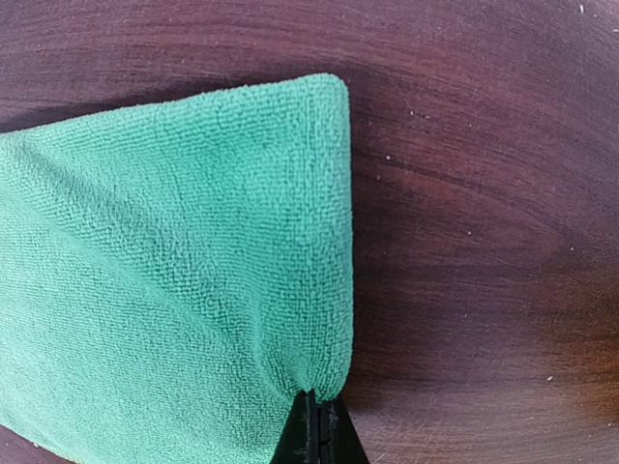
Need the closer of the spot at pixel 576,376 and the spot at pixel 234,92 to the camera.
Answer:
the spot at pixel 234,92
How far into the scene is the spot at pixel 390,158, counting from the camera, in mm?
Answer:
98 millimeters
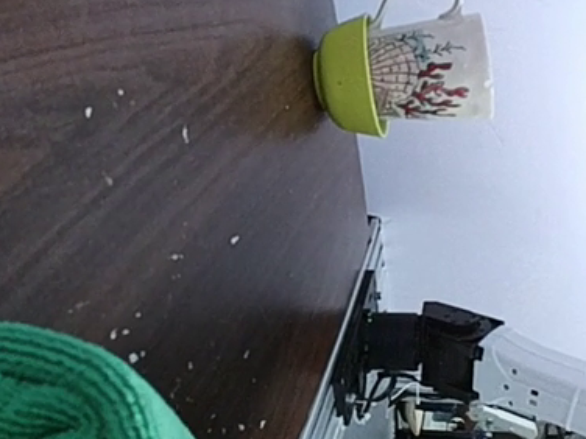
Need the closer of the spot at pixel 377,419 and the spot at pixel 133,266 to the camera.
Answer:
the spot at pixel 133,266
How far into the scene is the spot at pixel 276,346, counting from the camera, in mm?
Answer:
330 millimeters
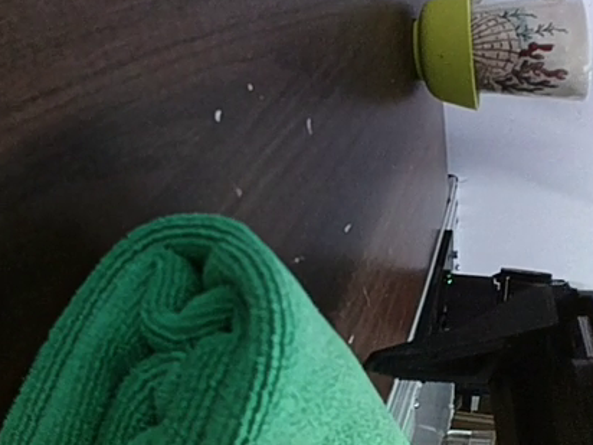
Need the closer of the spot at pixel 477,123 and the spot at pixel 438,48 to the camera.
Answer:
the spot at pixel 438,48
How far into the scene is the spot at pixel 536,74, counting from the camera, in mm?
Answer:
344 millimeters
